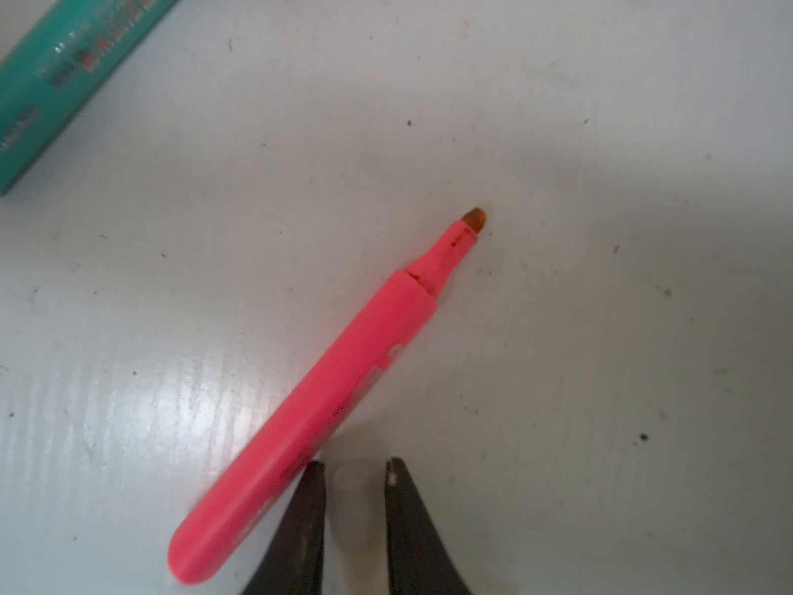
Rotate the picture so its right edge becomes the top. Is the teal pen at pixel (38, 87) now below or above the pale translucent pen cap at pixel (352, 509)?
below
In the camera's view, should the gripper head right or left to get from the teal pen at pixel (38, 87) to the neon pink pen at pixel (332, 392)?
right
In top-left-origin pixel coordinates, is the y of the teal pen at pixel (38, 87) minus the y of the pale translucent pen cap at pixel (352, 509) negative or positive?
negative
